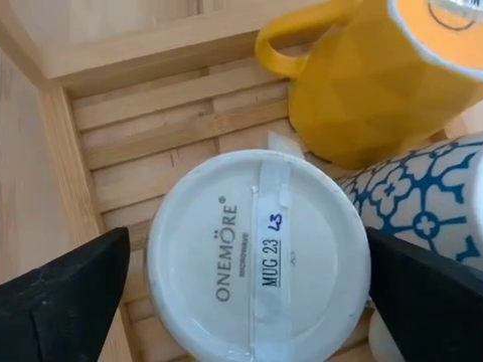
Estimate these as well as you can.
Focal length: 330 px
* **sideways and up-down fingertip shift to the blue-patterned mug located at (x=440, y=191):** Right 6.7 centimetres / up 1.4 centimetres.
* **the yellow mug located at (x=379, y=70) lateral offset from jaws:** Right 6.0 centimetres.
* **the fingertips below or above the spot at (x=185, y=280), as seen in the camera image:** Above.
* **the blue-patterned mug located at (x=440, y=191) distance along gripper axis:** 0.9 centimetres.
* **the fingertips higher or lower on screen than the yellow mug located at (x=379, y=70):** Lower.
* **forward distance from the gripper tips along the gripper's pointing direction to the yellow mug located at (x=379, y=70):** 5.2 centimetres.
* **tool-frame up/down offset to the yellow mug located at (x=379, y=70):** Up 5.2 centimetres.
